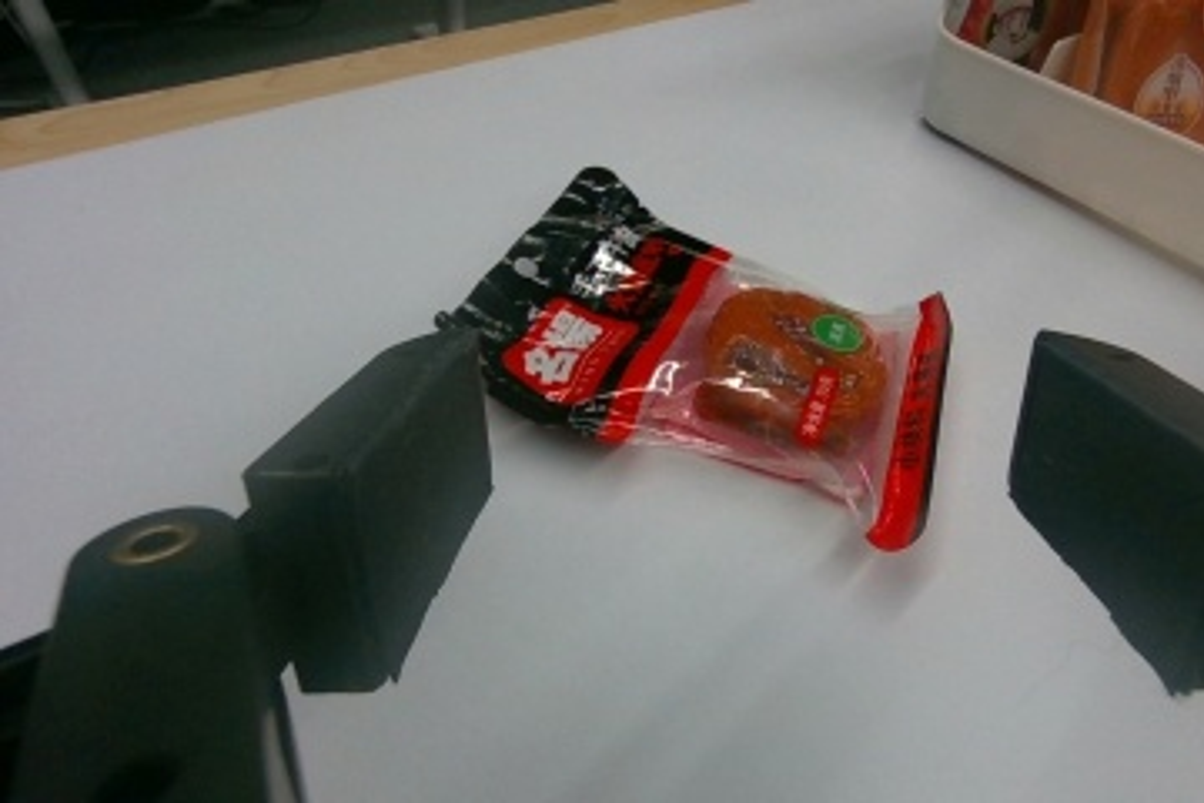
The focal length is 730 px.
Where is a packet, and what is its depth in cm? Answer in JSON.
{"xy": [663, 346], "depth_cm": 22.6}
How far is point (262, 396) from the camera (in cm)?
21.0
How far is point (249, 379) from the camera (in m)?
0.21
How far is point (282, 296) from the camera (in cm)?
23.7
